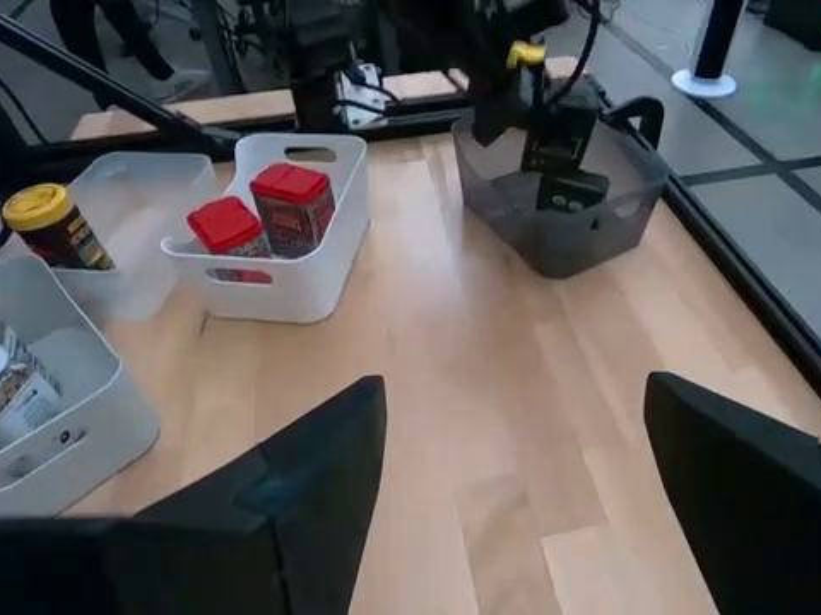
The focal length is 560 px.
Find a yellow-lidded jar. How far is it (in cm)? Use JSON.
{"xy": [41, 214], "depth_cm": 45.0}
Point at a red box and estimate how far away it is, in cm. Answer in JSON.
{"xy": [293, 188], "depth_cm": 49.7}
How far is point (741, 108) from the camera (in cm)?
267.8
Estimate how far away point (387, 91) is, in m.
0.778
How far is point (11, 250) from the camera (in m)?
0.512
